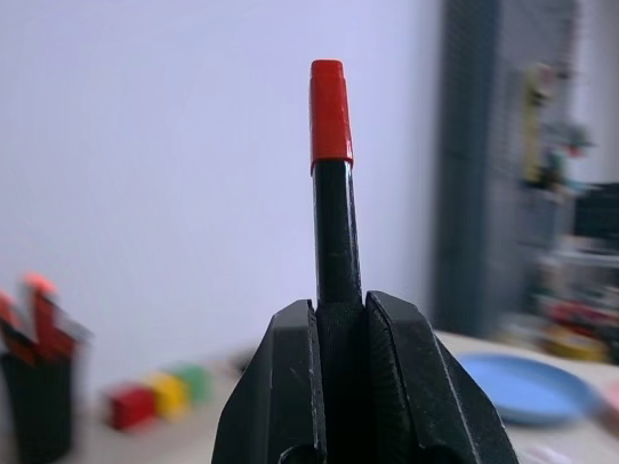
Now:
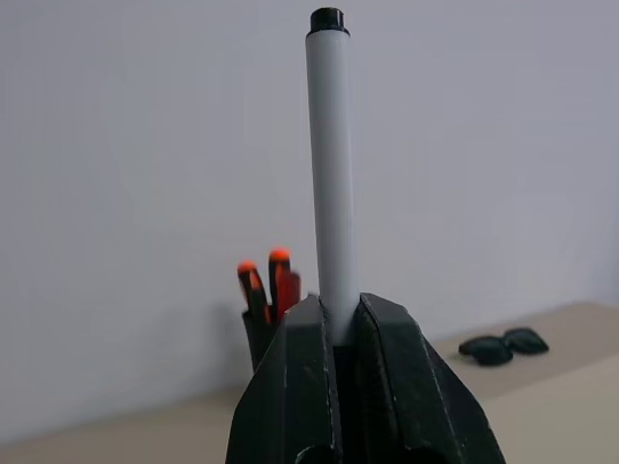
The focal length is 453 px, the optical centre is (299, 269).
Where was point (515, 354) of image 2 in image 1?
hidden
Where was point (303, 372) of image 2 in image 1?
on the gripper
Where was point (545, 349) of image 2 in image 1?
hidden
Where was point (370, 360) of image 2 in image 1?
on the gripper
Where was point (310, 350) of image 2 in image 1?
on the gripper
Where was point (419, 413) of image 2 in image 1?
on the gripper
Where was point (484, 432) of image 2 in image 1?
on the gripper
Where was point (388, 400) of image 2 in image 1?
on the gripper
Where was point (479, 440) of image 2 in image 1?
on the gripper
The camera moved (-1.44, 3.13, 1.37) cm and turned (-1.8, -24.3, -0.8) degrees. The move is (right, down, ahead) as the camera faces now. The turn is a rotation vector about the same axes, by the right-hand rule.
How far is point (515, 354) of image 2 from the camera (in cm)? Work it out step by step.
In image 1: hidden, so can't triangulate
Estimated depth ≈ 60.1 cm
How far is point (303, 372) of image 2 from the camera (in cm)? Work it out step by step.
In image 1: it moves with the camera, so can't triangulate
Estimated depth ≈ 6.8 cm
